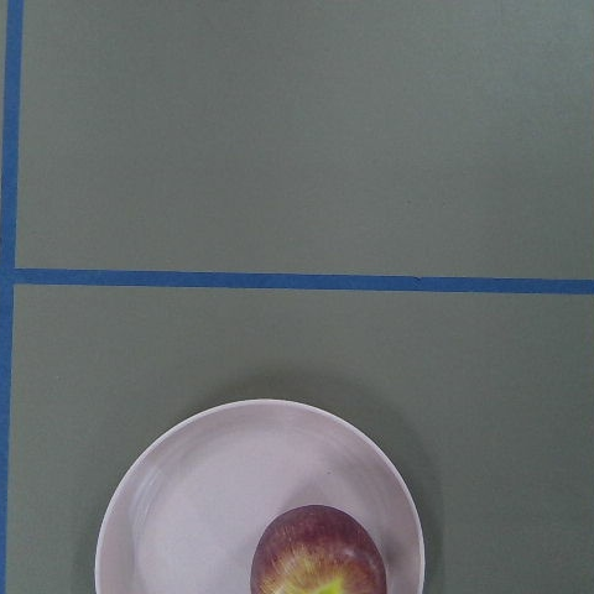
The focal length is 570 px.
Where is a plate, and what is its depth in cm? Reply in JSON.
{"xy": [189, 512], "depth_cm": 36.7}
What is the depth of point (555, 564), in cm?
38.8
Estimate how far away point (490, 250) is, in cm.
39.2
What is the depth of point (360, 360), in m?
0.38
